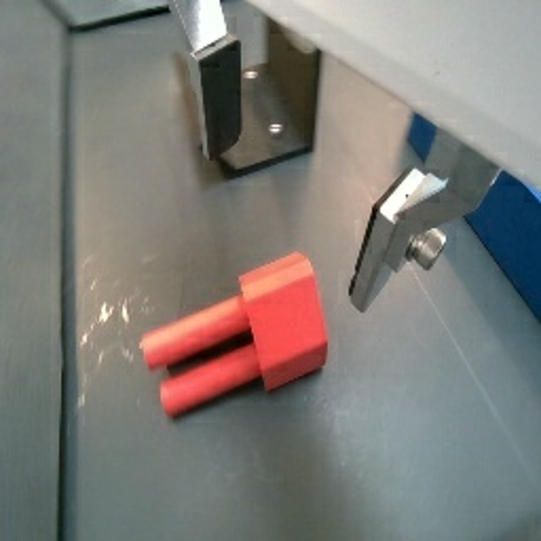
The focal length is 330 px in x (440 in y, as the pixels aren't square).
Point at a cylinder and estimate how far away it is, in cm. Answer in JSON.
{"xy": [195, 387], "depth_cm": 19.5}
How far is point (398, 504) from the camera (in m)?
0.179
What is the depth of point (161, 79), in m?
0.374
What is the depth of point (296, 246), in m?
0.261
